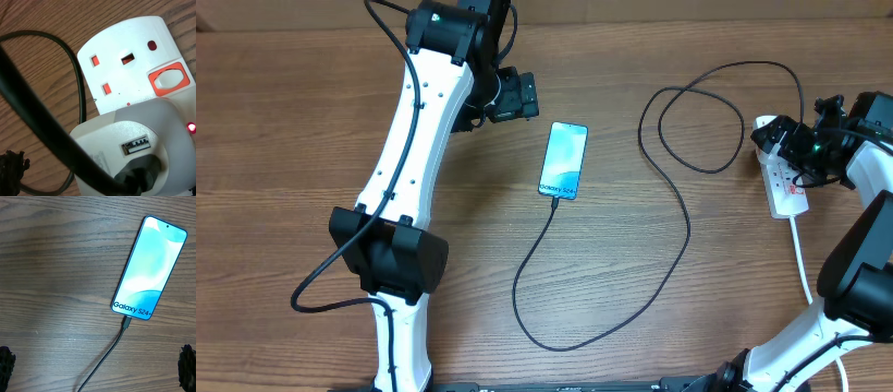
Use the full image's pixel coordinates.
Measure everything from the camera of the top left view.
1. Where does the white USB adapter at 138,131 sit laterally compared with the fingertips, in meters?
0.013 meters right.
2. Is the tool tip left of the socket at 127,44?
Yes.
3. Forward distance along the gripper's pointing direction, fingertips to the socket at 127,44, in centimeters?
4.9 centimeters.
